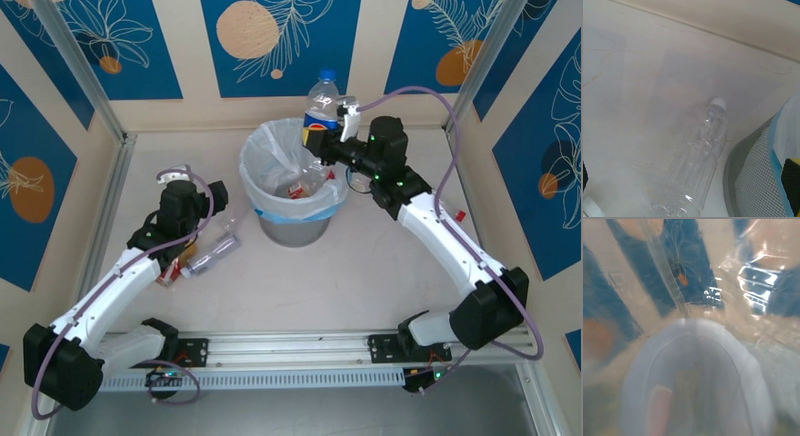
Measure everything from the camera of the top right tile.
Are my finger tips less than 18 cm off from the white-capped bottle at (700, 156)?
no

